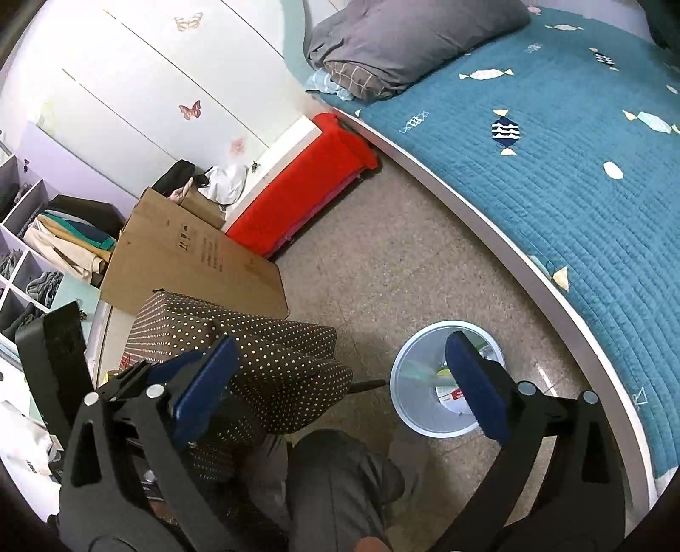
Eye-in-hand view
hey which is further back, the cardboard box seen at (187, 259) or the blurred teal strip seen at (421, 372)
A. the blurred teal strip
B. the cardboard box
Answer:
B
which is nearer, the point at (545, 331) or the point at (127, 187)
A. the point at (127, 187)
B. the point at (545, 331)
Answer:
B
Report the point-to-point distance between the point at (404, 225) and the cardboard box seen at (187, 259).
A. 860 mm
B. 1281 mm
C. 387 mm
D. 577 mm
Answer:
A
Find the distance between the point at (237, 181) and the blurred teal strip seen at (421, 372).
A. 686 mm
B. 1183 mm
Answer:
B
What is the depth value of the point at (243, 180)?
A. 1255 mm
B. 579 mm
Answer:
A
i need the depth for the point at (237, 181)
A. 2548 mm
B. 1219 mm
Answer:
B
